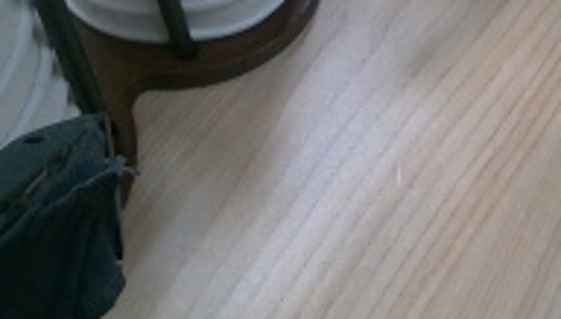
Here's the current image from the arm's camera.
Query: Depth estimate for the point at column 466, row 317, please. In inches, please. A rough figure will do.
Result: 7 in
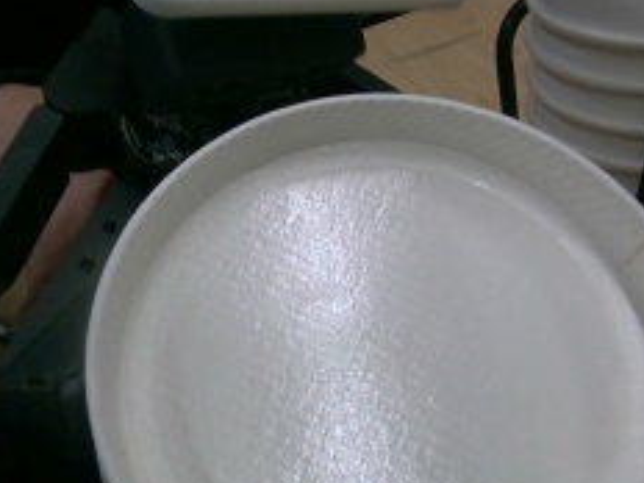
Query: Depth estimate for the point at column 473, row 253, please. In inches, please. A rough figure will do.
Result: 3 in
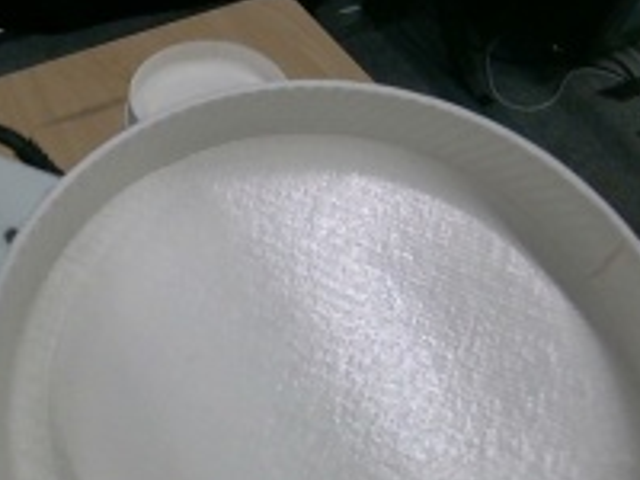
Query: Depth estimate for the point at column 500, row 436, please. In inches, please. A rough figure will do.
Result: 3 in
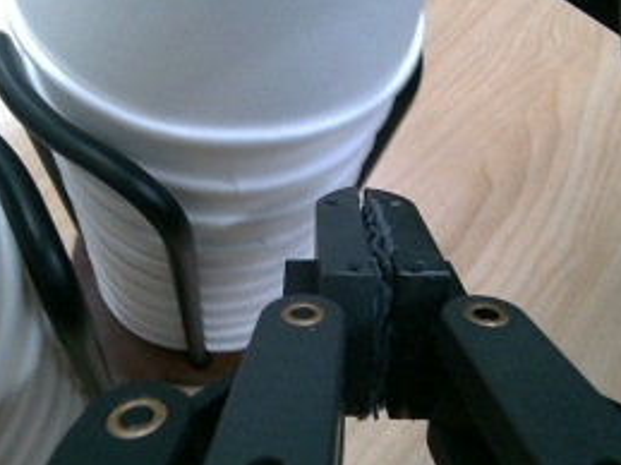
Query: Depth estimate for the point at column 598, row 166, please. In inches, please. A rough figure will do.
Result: 12 in
